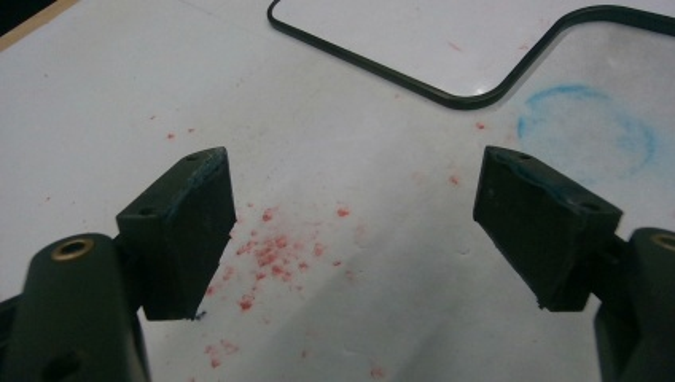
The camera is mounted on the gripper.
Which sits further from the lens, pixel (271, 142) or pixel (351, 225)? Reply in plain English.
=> Pixel (271, 142), it's more distant.
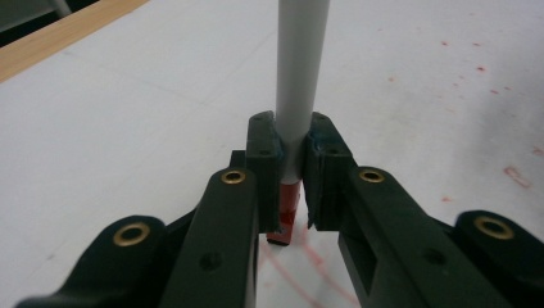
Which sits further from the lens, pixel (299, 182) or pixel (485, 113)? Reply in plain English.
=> Pixel (485, 113), it's more distant.
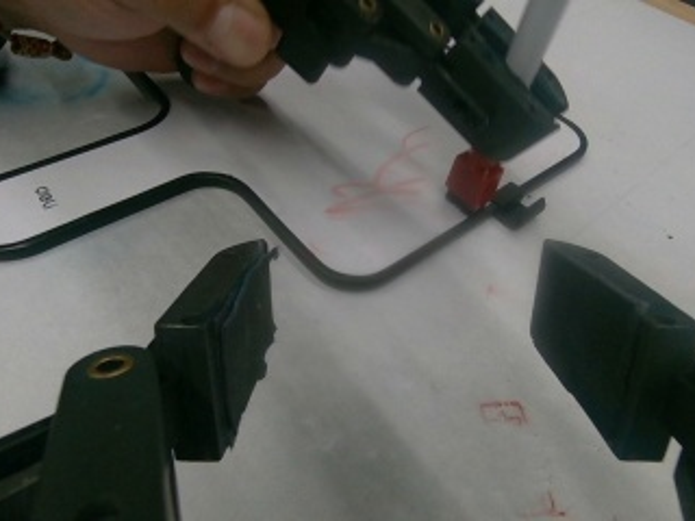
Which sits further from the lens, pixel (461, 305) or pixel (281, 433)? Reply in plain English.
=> Pixel (461, 305), it's more distant.
